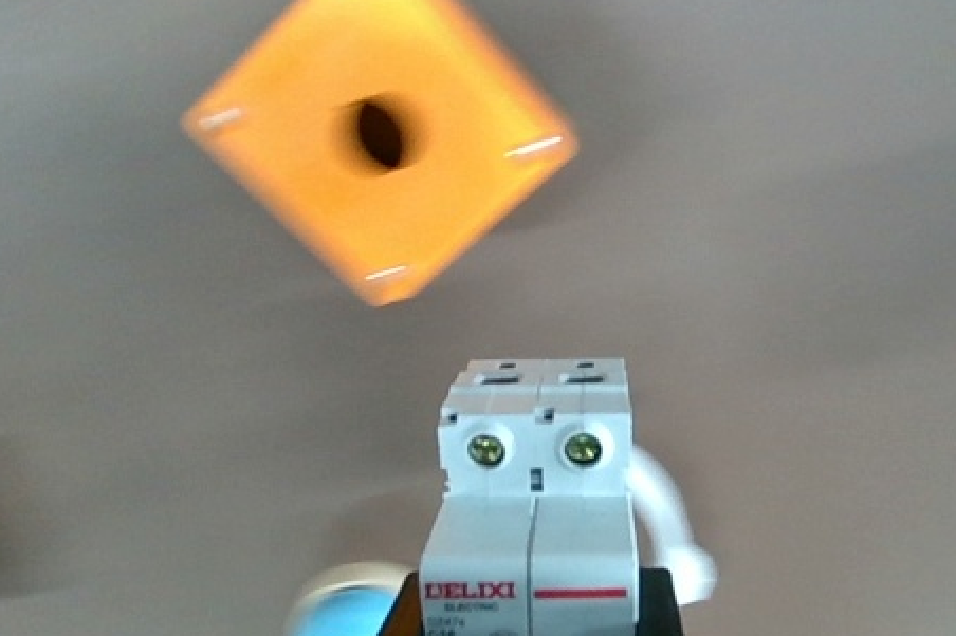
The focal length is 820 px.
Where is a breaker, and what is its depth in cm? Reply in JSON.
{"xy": [531, 548], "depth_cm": 13.7}
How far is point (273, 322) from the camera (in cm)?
31.6
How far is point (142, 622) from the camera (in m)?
0.370
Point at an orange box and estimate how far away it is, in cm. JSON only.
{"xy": [377, 119], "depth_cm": 23.2}
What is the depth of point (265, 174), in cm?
23.0
